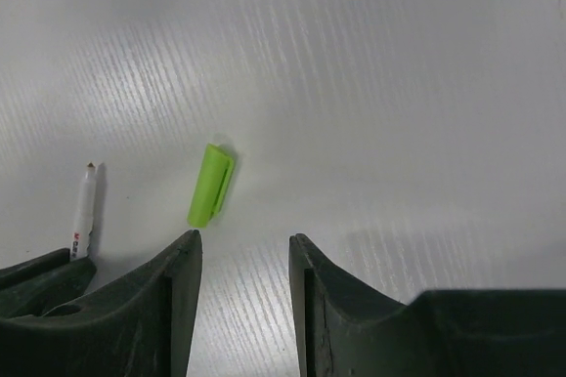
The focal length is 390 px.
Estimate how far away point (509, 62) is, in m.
0.150
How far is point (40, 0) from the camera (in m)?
0.201
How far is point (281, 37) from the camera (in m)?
0.172
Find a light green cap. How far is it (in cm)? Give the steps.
Position in the image: (210, 186)
Endpoints: (201, 227), (222, 148)
Span in pixels = sqrt((222 - 201)^2 + (227 - 148)^2) = 82 px
Actual span ≈ 4.2 cm
Depth = focal length * actual span / span in pixels = 390 * 4.2 / 82 = 20.0 cm
